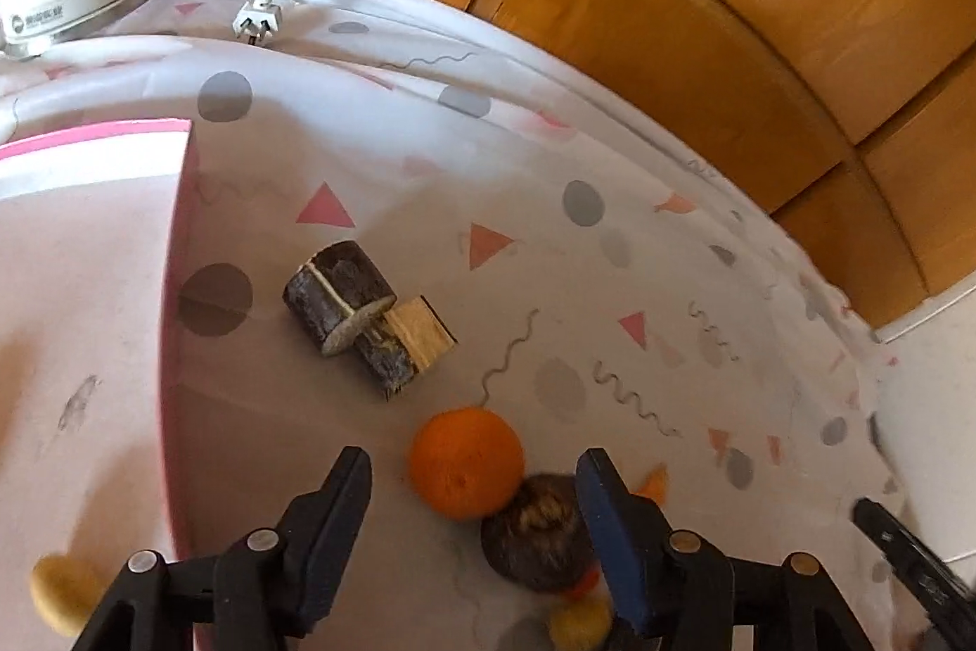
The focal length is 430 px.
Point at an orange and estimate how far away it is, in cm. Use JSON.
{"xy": [466, 455], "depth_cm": 13.6}
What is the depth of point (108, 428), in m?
0.108
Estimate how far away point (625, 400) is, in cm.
22.4
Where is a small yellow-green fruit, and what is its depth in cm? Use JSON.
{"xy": [579, 627], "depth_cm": 13.7}
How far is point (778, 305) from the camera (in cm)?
32.4
